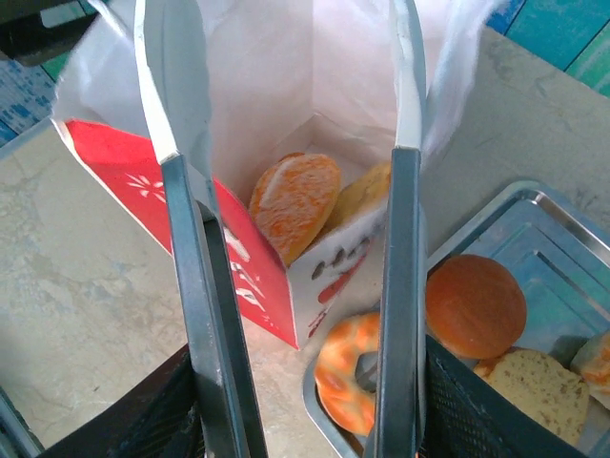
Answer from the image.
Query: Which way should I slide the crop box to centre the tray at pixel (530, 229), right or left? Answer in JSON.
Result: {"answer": "right"}
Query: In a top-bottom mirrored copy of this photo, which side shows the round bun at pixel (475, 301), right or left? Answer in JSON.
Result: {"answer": "right"}
